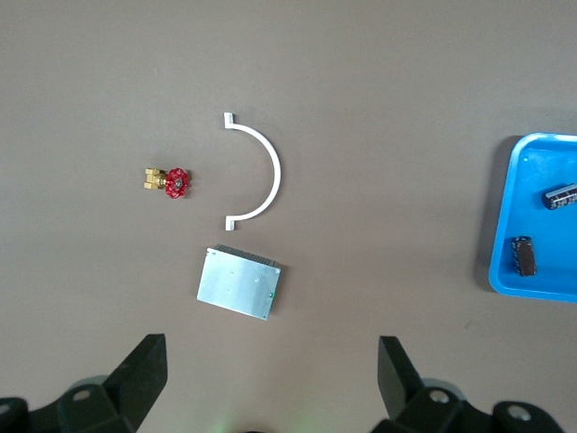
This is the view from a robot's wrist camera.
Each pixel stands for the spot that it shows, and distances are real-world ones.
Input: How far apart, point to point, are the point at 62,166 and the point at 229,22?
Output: Around 39.4 centimeters
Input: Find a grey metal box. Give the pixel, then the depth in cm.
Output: 238,282, 62.0 centimeters
